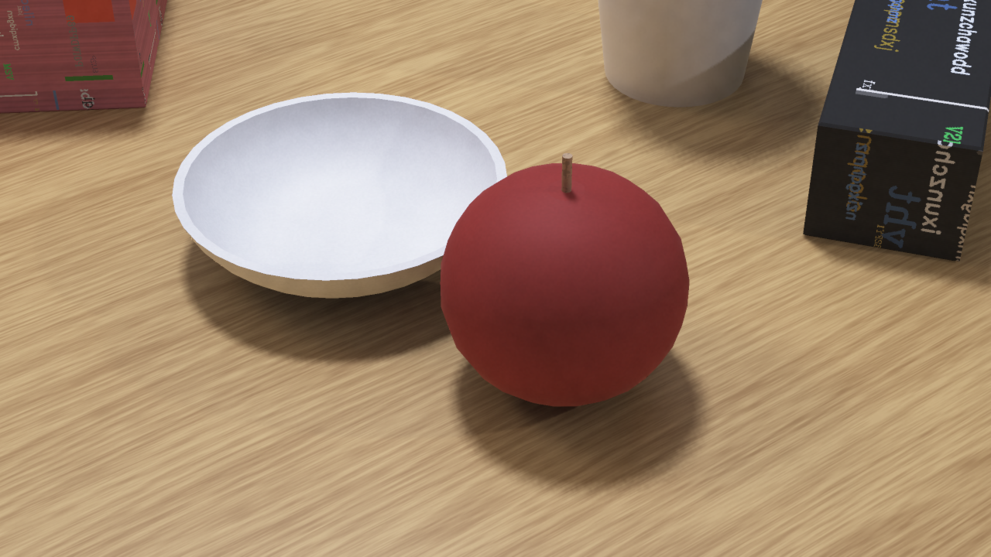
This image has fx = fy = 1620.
Relative to the camera, the bowl @ <334, 192> sits at a depth of 0.499 m.
The spot at pixel <902, 38> has a depth from the camera of 0.501 m.
Of the spot at pixel <326, 486> and the spot at pixel <406, 128>, nearest the camera position is the spot at pixel <326, 486>.
